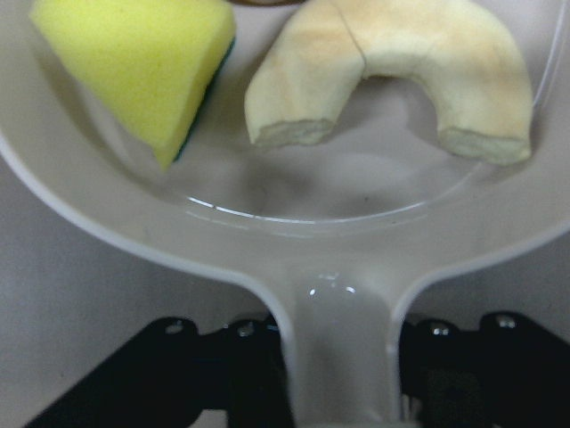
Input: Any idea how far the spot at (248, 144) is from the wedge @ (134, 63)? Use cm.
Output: about 5.1cm
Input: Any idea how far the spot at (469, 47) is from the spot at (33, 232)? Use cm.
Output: about 19.0cm
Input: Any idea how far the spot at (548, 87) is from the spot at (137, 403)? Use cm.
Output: about 17.8cm
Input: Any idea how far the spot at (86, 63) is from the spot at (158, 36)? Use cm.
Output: about 2.6cm
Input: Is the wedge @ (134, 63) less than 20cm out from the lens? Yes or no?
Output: yes
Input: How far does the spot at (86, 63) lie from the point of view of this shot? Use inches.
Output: about 5.6in
